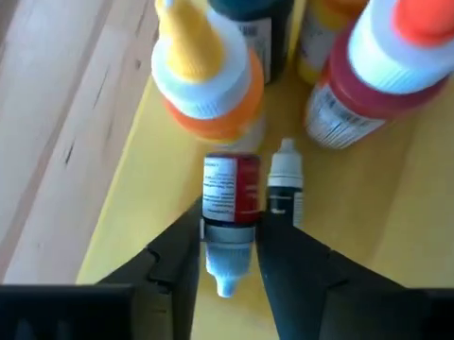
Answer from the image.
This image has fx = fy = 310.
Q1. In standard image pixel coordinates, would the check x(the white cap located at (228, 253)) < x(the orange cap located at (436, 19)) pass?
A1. Yes.

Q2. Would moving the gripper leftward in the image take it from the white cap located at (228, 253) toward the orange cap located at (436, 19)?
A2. No.

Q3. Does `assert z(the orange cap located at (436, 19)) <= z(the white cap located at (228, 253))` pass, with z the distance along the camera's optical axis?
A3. Yes.

